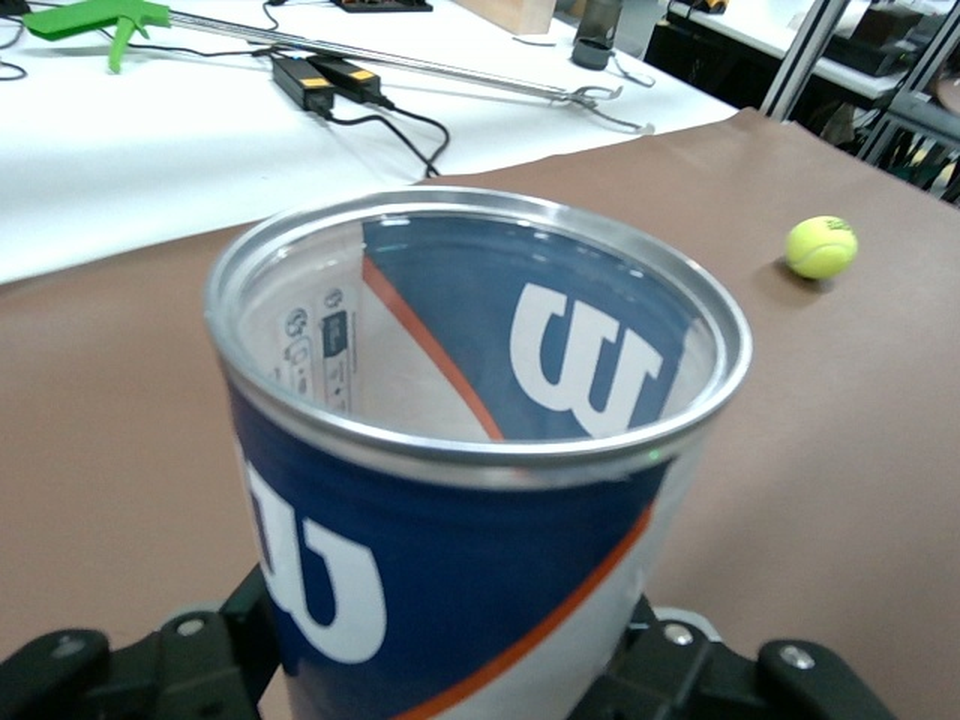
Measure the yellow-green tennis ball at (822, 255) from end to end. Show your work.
Real size ≈ 6.6 cm
Opposite edges: (822, 216), (822, 278)
Size in pixels = 278 - 216 = 62 px
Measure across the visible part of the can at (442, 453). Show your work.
Real size ≈ 7.8 cm
Opposite edges: (240, 453), (696, 453)
Size in pixels = 696 - 240 = 456 px
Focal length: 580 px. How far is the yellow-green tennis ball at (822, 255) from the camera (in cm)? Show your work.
Distance = focal length · real size / size in pixels = 580 · 6.6 / 62 = 61.7 cm
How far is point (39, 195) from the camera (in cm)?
52.3
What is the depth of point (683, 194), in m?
0.743
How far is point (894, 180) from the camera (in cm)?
90.6
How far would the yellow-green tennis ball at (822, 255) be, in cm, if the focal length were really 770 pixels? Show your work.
Distance = focal length · real size / size in pixels = 770 · 6.6 / 62 = 82.0 cm
